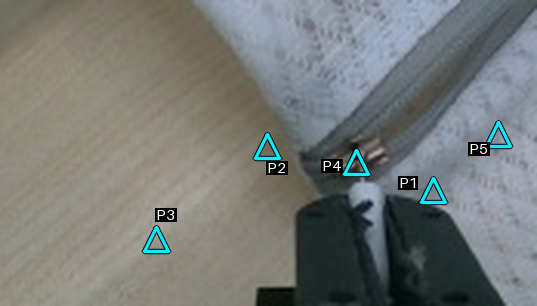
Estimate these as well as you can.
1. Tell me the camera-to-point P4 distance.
around 11 centimeters
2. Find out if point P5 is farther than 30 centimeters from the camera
no
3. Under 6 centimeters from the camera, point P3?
no
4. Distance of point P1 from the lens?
around 11 centimeters
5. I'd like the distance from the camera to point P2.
around 13 centimeters
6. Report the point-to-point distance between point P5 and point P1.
around 2 centimeters
